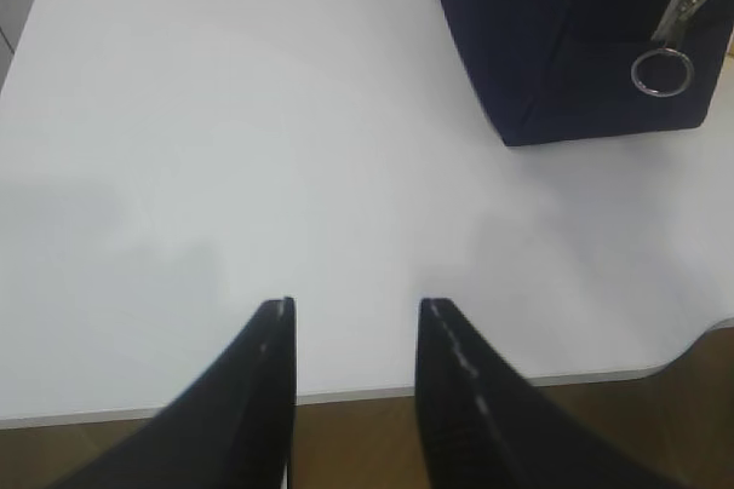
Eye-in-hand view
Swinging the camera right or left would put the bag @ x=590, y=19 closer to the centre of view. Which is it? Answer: right
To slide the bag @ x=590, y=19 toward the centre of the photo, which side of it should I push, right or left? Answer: right
